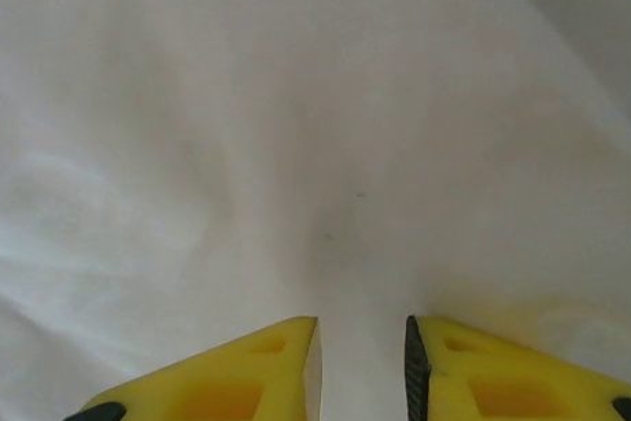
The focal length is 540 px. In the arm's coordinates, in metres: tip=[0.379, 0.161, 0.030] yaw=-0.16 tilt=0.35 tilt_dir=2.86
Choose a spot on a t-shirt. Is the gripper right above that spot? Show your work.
T-shirt: at (334, 85)
Spot straight below the gripper: (393, 283)
Error right in the image ≈ -0.011 m
Error up in the image ≈ 0.041 m
Image right, in the arm's axes = (cos(yaw), sin(yaw)) = (cos(-0.16), sin(-0.16)) = (0.987, -0.159)
Image up, in the arm's axes = (-sin(yaw), cos(yaw)) = (0.159, 0.987)
Move = error right × image right + error up × image up = -0.011 × (0.987, -0.159) + 0.041 × (0.159, 0.987) = (-0.004, 0.042) m
Goal = tip + move = (0.379, 0.161) + (-0.004, 0.042) = (0.375, 0.203) m
Length of the move = √((-0.004)² + 0.042²) = 0.042 m
Lined up (within 0.02 m)? 0.042 ≥ 0.02, so no
